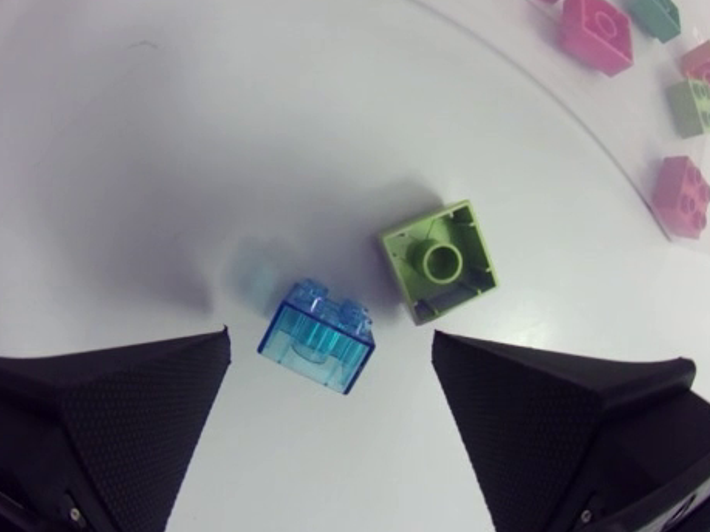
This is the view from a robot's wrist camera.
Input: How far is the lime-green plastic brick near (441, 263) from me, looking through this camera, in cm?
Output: 11.6 cm.
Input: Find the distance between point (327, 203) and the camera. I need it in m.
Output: 0.128 m.
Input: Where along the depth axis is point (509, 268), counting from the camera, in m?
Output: 0.134 m.
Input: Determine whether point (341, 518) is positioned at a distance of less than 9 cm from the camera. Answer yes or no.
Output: No.
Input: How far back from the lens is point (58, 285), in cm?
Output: 12.7 cm.
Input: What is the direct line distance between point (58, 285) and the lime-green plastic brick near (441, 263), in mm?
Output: 174 mm.
